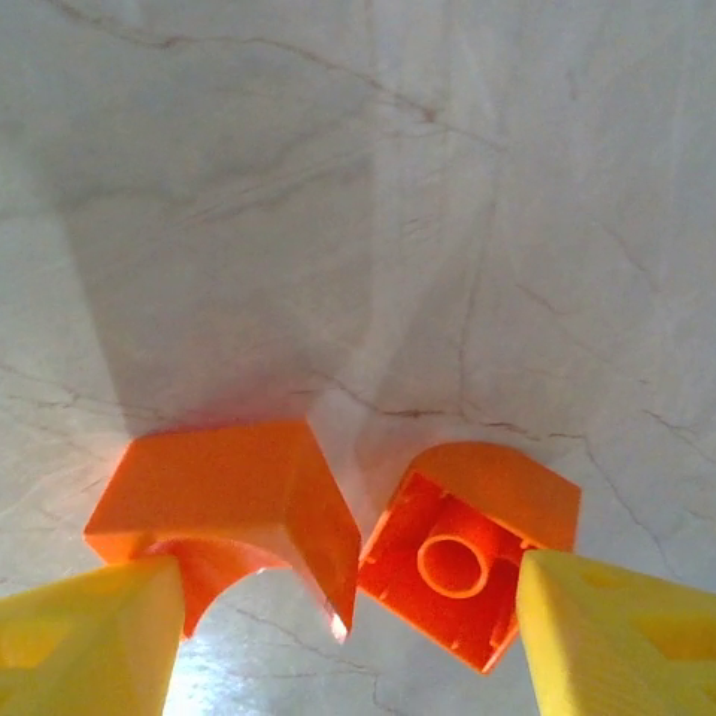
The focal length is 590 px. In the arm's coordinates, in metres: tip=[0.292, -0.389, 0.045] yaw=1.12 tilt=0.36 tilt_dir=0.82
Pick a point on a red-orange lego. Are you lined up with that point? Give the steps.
Red-orange lego: at (234, 500)
Where the gripper would land: (346, 576)
Error right in the picture ≈ -0.015 m
Error up in the picture ≈ 0.018 m
Picture right, in the arm's axes = (cos(yaw), sin(yaw)) = (cos(1.12), sin(1.12)) = (0.436, 0.900)
Picture up, in the arm's axes = (-sin(yaw), cos(yaw)) = (-0.900, 0.436)
Move = error right × picture right + error up × picture up = -0.015 × (0.436, 0.900) + 0.018 × (-0.900, 0.436) = (-0.023, -0.006) m
New position = tip + move = (0.292, -0.389) + (-0.023, -0.006) = (0.269, -0.395) m
Distance to move = √((-0.023)² + (-0.006)²) = 0.024 m
Lined up (within 0.02 m)? 0.024 ≥ 0.02, so no
